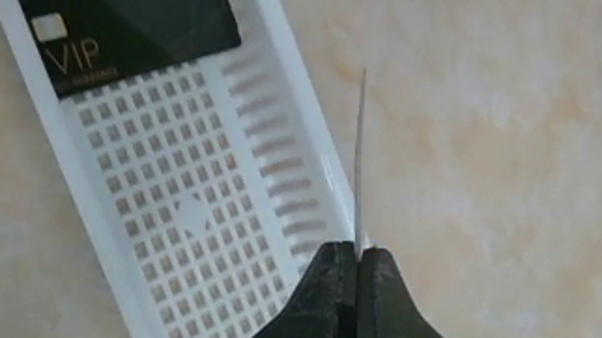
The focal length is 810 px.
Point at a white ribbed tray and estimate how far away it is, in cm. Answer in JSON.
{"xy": [193, 146], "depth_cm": 34.4}
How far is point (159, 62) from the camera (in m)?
0.320
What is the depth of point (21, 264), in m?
0.305
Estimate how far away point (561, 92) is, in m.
0.482
